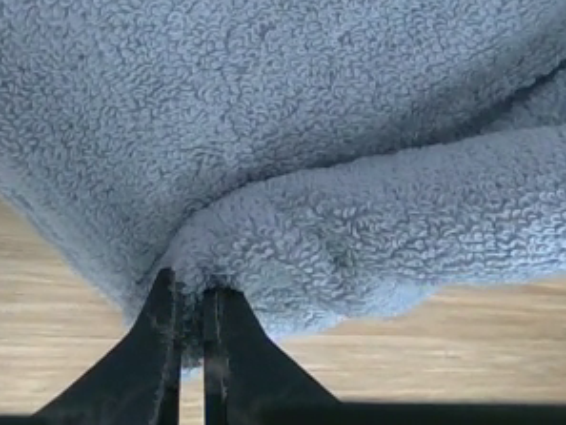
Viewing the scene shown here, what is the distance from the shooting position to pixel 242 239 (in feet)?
0.451

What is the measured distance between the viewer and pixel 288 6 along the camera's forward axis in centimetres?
13.8

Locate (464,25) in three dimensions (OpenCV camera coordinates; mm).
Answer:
(35, -37, 151)

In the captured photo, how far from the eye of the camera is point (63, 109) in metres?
0.130

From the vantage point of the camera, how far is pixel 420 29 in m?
0.149

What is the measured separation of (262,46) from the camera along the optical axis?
0.458 feet

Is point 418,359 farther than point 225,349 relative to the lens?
Yes

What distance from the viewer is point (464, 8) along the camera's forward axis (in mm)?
149

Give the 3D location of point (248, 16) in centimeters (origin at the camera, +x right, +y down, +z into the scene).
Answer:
(-0.6, -3.6, 13.6)

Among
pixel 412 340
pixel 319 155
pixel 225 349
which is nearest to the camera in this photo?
pixel 225 349

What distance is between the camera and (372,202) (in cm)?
13.8

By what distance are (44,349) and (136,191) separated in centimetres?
5.2

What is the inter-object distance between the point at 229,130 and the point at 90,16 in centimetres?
3.5

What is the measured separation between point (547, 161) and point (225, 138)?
58 millimetres

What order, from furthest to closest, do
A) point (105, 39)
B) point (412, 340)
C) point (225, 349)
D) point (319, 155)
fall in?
point (412, 340) > point (319, 155) > point (105, 39) > point (225, 349)

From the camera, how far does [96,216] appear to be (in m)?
0.144

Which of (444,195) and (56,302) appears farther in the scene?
(56,302)

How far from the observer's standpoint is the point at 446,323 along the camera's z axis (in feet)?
0.771

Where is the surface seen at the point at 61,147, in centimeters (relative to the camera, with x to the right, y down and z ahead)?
(-4.0, -1.2, 13.4)

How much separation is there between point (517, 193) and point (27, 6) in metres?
0.088

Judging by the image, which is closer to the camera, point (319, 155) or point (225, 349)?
point (225, 349)

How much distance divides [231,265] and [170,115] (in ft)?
0.099

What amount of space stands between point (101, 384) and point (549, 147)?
8.8 centimetres
